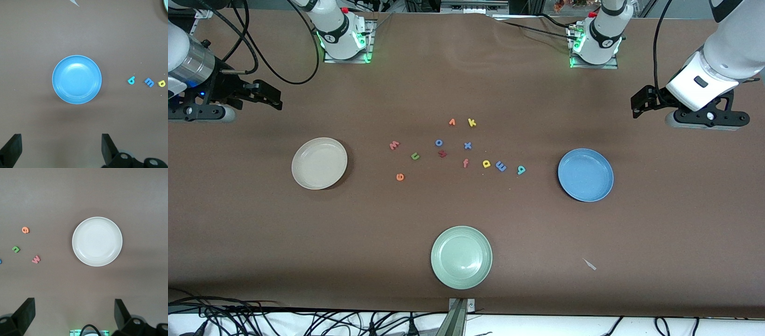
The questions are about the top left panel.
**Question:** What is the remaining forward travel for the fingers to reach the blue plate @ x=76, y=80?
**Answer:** 15.8 in

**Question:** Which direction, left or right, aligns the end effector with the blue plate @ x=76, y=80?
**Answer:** right

